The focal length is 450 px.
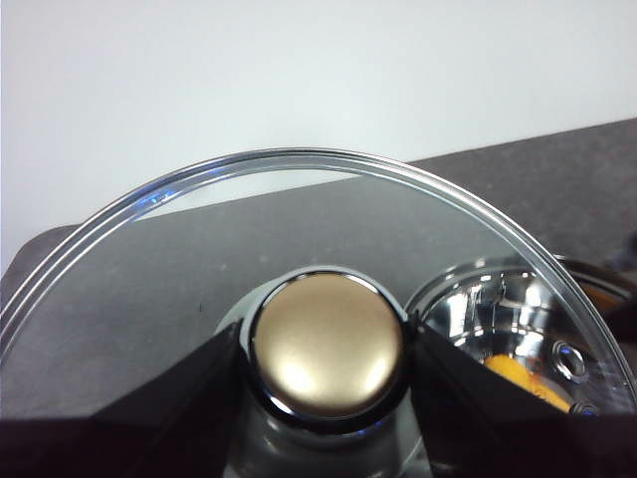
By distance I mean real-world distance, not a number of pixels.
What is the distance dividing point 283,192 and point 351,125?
177mm

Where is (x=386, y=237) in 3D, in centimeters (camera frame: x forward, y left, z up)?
(71.0, -9.6, 0.3)

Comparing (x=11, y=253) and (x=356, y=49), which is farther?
(x=11, y=253)

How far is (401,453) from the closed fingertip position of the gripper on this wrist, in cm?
4.6

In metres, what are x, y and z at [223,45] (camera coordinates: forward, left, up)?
(0.706, 0.159, 0.302)

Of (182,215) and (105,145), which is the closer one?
(105,145)

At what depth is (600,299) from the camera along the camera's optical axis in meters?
0.41

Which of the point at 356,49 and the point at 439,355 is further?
the point at 356,49

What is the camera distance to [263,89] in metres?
0.76

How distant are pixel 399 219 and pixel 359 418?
2.164ft

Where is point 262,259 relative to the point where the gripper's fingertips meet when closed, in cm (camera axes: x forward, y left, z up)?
(57.6, 10.0, -0.4)

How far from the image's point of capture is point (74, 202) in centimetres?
83.1

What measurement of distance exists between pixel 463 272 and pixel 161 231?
56.8cm

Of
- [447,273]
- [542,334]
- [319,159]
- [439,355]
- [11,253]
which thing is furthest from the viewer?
[11,253]

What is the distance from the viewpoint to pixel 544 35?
778mm

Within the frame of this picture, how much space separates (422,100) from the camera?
81.5cm

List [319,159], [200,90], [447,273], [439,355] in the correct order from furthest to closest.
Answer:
1. [200,90]
2. [447,273]
3. [319,159]
4. [439,355]

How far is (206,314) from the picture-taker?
0.63 metres

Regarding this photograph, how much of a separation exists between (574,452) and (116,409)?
7.3 cm

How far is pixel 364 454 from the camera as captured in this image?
0.382ft

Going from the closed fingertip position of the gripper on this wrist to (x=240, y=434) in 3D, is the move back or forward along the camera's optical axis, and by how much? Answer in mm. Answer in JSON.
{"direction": "back", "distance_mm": 18}

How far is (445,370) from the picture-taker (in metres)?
0.10

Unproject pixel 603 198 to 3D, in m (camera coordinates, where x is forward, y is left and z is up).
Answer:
(0.713, -0.435, 0.064)

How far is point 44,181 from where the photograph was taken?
31.52 inches

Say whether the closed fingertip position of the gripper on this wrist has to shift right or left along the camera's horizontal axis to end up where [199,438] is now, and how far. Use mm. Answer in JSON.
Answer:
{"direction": "left", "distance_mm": 25}

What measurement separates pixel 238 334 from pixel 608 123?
3.282 ft

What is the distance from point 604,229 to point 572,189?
106mm
